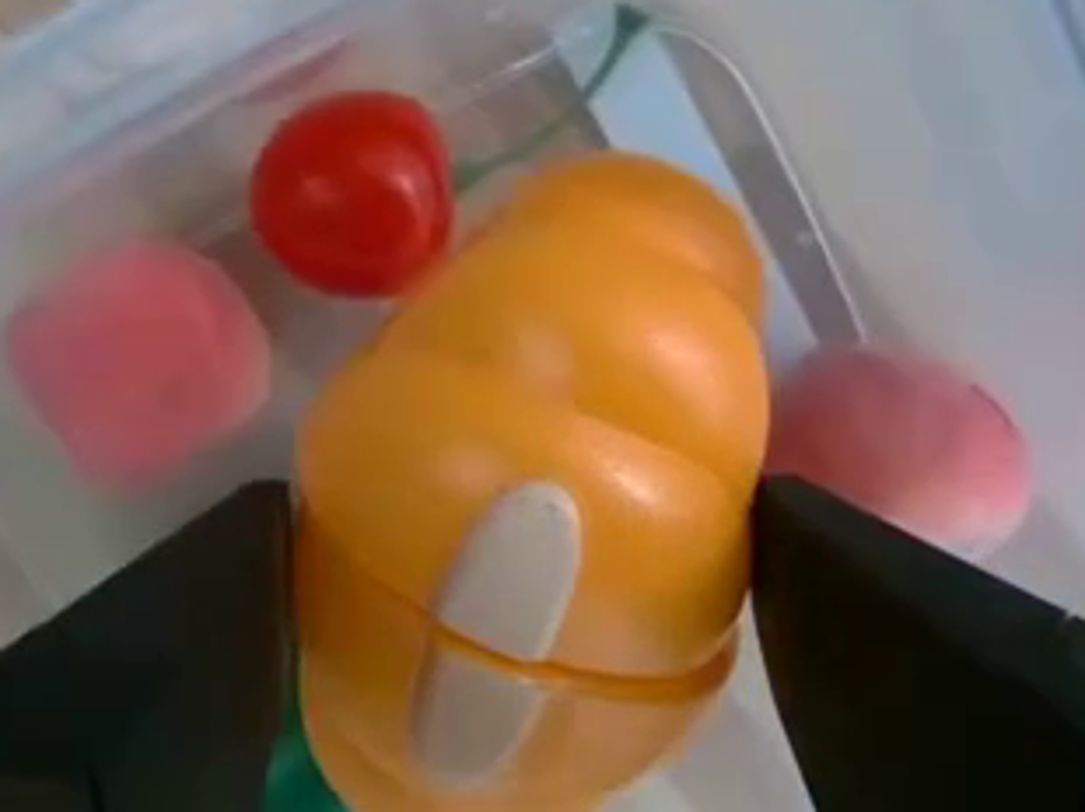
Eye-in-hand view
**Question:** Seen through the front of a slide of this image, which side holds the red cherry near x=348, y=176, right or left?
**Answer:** left

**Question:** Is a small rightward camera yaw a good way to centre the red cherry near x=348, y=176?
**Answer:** no

